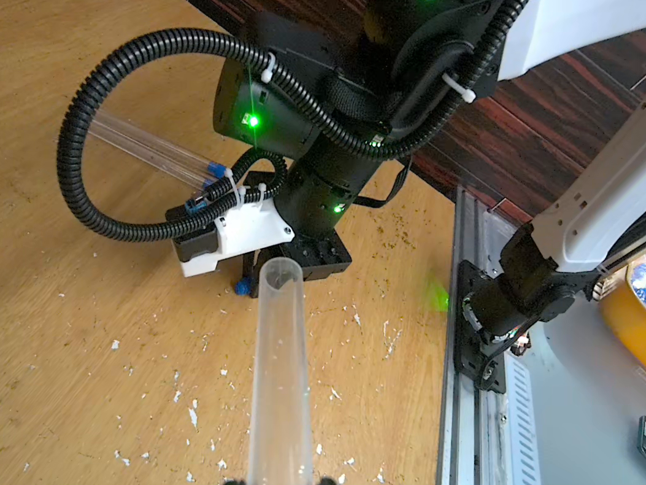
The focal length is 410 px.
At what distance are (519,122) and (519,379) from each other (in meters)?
0.398

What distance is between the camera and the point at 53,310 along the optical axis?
0.295 meters

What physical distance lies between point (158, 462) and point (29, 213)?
0.741ft

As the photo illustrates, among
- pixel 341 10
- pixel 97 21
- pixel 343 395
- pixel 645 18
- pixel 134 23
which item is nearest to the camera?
pixel 645 18

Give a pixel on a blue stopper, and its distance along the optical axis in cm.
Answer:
[241, 288], 40.5 cm

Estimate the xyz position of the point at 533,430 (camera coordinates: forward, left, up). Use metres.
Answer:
(0.527, -0.250, -0.216)

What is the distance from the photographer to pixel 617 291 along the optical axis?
81.3 cm

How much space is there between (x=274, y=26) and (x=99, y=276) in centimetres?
23.5

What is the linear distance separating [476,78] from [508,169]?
0.596 m

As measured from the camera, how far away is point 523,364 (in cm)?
60.2

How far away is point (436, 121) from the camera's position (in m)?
0.260

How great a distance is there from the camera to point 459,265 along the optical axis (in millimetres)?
660

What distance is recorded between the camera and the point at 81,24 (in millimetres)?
521

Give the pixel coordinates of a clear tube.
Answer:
(281, 380)

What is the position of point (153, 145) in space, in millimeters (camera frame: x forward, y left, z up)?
(456, 195, 103)

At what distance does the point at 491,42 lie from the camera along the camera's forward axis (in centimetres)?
23.4

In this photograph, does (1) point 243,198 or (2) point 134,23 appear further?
(2) point 134,23

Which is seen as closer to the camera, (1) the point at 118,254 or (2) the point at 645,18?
(2) the point at 645,18

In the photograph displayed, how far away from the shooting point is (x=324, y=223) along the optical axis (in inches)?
13.34
